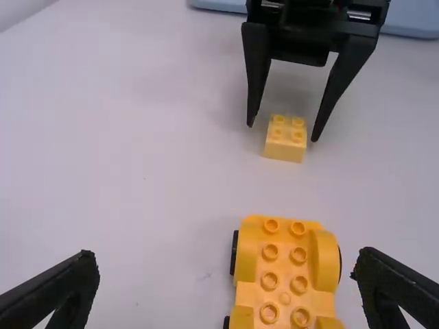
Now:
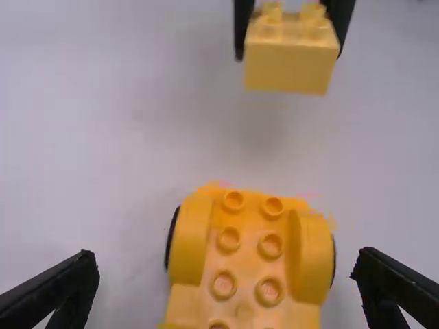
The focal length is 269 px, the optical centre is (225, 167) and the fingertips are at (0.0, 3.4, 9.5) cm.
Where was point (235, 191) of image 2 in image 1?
[272, 219]
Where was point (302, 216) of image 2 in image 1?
[317, 234]
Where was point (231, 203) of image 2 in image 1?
[270, 227]
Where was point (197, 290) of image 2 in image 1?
[253, 285]
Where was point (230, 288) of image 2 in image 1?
[274, 283]
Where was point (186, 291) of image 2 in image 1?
[246, 285]
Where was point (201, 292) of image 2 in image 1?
[255, 286]
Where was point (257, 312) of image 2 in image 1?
[293, 297]
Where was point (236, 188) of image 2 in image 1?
[272, 216]
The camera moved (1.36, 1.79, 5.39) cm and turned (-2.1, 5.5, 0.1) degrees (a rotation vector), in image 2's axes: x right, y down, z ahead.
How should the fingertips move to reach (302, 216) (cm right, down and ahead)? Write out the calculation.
Same point in image 1: (317, 234)
Lens distortion: too large to triangulate
Estimated depth ≈ 10.2 cm
Right of the camera = (x - centre x) × depth / focal length = (302 - 225) × 10.2 / 269 = 2.9 cm
Down from the camera = (y - centre y) × depth / focal length = (216 - 167) × 10.2 / 269 = 1.9 cm
Offset = (right, down, depth) - fingertips = (2.9, 1.9, 10.2) - (0.0, 3.4, 9.5) = (2.9, -1.5, 0.7) cm
If I closed now, would that point be between the fingertips? maybe
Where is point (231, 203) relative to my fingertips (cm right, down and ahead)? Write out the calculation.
Same point in image 1: (270, 227)
Lens distortion: small, but the shift is too small to rely on once the turn is undone
Estimated depth ≈ 11.2 cm
Right of the camera = (x - centre x) × depth / focal length = (231 - 225) × 11.2 / 269 = 0.2 cm
Down from the camera = (y - centre y) × depth / focal length = (203 - 167) × 11.2 / 269 = 1.5 cm
Offset = (right, down, depth) - fingertips = (0.2, 1.5, 11.2) - (0.0, 3.4, 9.5) = (0.2, -1.9, 1.7) cm
If I closed now, would that point be between the fingertips? no
